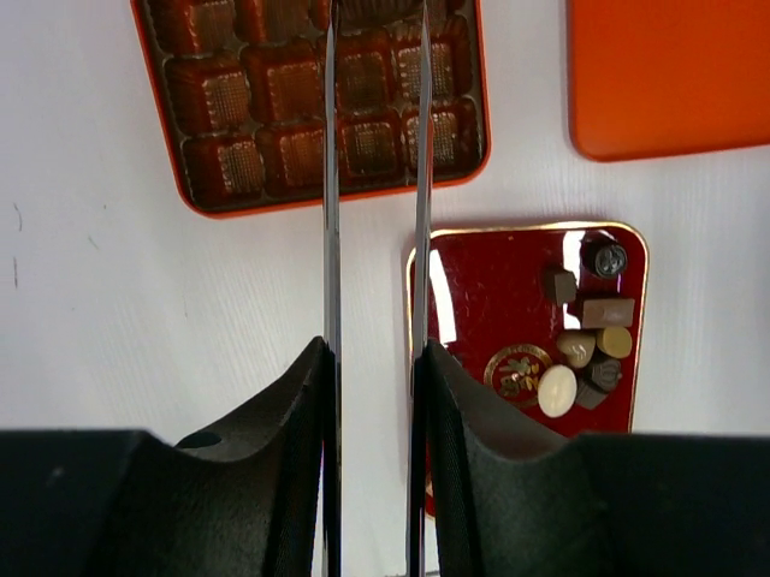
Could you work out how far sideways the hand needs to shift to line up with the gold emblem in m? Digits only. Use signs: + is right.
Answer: 0.103
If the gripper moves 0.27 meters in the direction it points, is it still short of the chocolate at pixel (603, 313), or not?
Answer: No.
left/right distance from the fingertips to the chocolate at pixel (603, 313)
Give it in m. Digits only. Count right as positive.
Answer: 0.157
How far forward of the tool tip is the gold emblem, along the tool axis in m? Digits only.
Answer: 0.101
